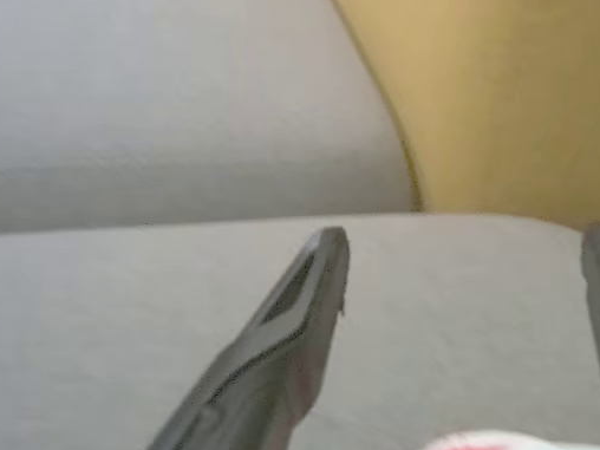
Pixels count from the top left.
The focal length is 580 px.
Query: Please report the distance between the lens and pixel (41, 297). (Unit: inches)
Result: Roughly 11.4 in.
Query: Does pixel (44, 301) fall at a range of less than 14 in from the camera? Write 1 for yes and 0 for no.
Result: 1
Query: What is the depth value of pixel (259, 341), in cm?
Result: Its depth is about 8.6 cm.
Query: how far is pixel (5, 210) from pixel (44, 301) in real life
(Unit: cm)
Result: Roughly 18.7 cm in a straight line.
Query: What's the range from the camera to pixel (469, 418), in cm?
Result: 22.6 cm or so.
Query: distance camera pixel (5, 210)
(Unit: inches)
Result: Estimated at 17.6 in.
